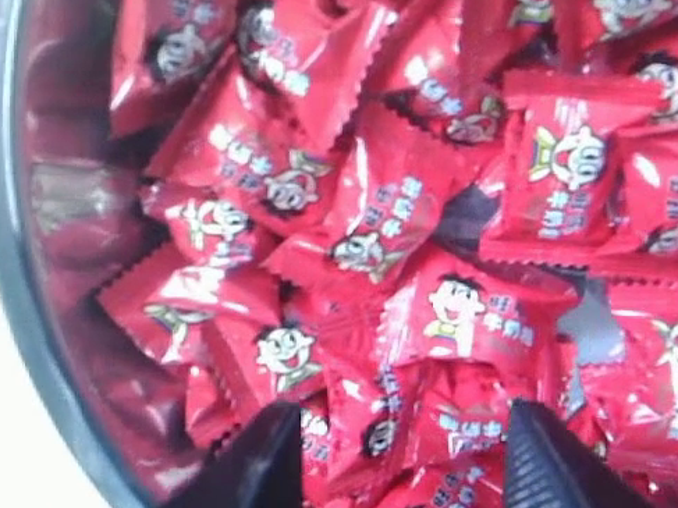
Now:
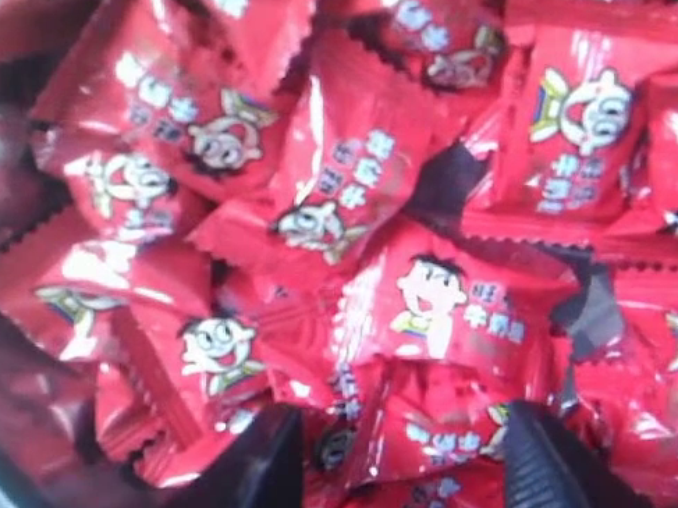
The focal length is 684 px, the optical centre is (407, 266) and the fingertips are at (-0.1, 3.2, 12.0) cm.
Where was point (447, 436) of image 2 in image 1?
[473, 424]
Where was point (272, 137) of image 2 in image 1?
[326, 184]
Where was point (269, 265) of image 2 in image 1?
[325, 285]
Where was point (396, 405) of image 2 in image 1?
[430, 398]
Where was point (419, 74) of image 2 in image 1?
[440, 133]
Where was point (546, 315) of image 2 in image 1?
[553, 323]
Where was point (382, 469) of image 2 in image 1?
[419, 455]
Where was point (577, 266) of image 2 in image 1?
[576, 283]
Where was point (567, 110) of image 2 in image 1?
[556, 157]
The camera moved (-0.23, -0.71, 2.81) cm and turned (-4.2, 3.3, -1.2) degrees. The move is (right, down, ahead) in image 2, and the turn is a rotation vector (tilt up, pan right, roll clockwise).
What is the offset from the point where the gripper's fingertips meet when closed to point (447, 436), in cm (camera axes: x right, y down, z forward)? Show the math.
In image 1: (473, 424)
Lens distortion: small
Without the rotation = (473, 424) rotated by (4.2, -3.3, 1.2) degrees = (430, 372)
Disparity in y = 372 - 436 = -64 px
Pixels from centre = 372 - 266 = 106 px
Depth = (focal length * move down - pixels from centre * move ahead) / disparity = (684 * (-0.71) - 106 * 2.81) / (-64) = (-485.64 - 297.86) / (-64) = -783.5 / (-64) = 12.2 cm
Right of the camera = (x - centre x) * depth / focal length = (447 - 407) * 12.2 / 684 = 0.7 cm
Down from the camera = (y - centre y) * depth / focal length = (436 - 266) * 12.2 / 684 = 3.0 cm
From the fingertips = (right, down, depth) - fingertips = (0.7, 3.0, 12.2) - (-0.1, 3.2, 12.0) = (0.8, -0.2, 0.2) cm
Is that point where the fingertips would close? yes
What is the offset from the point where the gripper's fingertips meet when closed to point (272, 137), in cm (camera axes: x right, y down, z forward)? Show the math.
In image 1: (326, 184)
Lens distortion: small
Without the rotation = (326, 184) rotated by (4.2, -3.3, 1.2) degrees = (287, 130)
Disparity in x = 287 - 272 = 15 px
Pixels from centre = 287 - 407 = -120 px
Depth = (focal length * move right - pixels from centre * move ahead) / disparity = (684 * (-0.23) - (-120) * 2.81) / 15 = (-157.32 - (-337.2)) / 15 = 179.88 / 15 = 12.0 cm
Right of the camera = (x - centre x) * depth / focal length = (272 - 407) * 12.0 / 684 = -2.4 cm
Down from the camera = (y - centre y) * depth / focal length = (137 - 266) * 12.0 / 684 = -2.3 cm
From the fingertips = (right, down, depth) - fingertips = (-2.4, -2.3, 12.0) - (-0.1, 3.2, 12.0) = (-2.3, -5.5, 0.0) cm
Is that point where the fingertips would close? no
